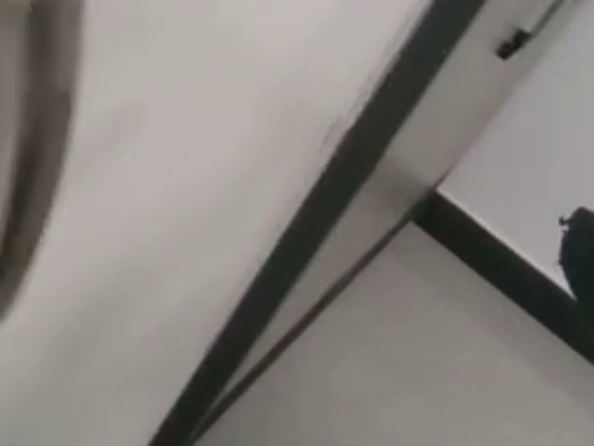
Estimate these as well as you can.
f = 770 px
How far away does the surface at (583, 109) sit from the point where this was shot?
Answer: 117.1 cm
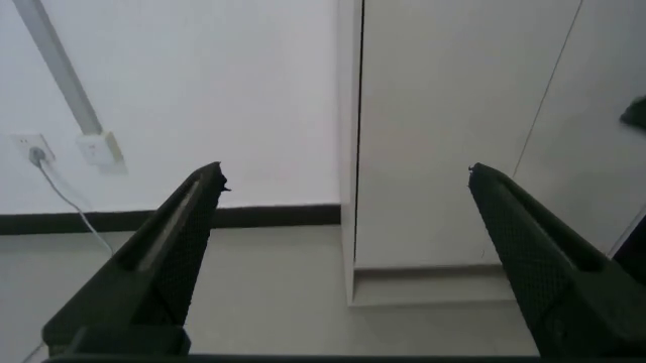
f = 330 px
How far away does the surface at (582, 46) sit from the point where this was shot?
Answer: 31.1 cm
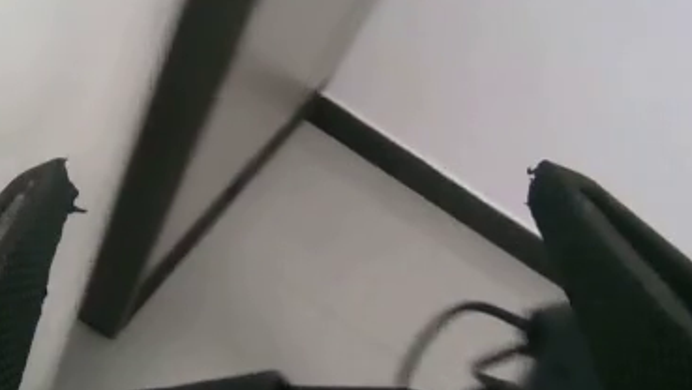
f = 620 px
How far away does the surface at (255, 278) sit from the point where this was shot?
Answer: 101.2 cm
